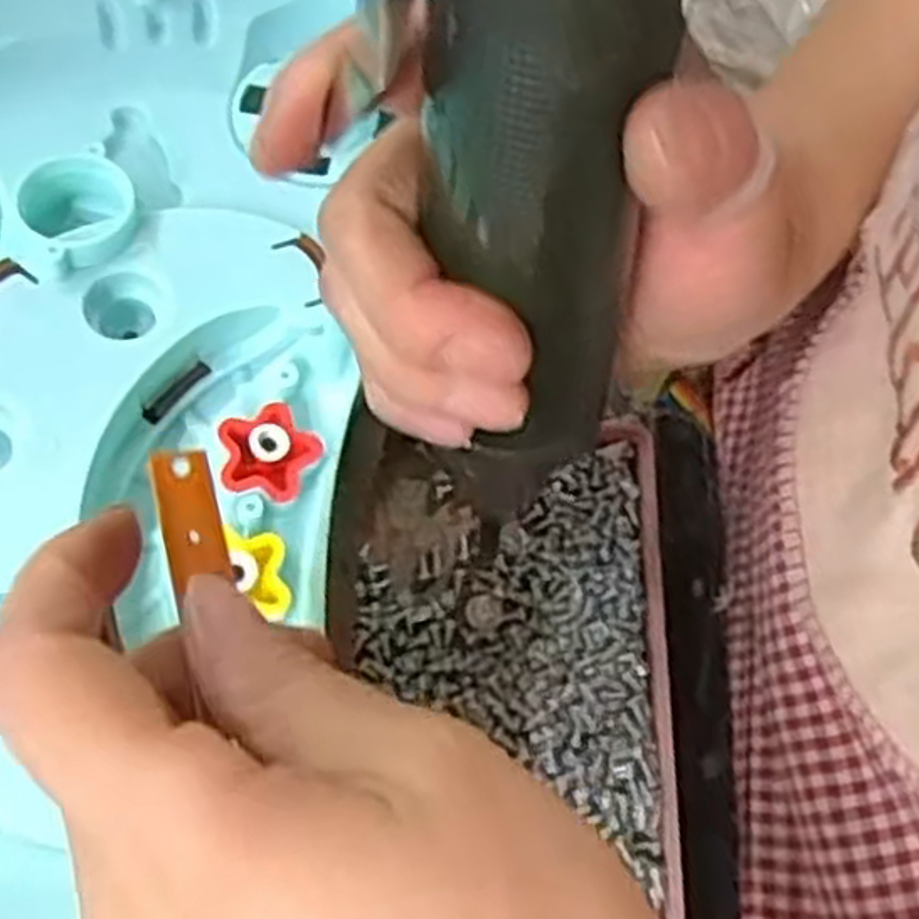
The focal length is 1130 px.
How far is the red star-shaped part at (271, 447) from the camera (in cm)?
28.8
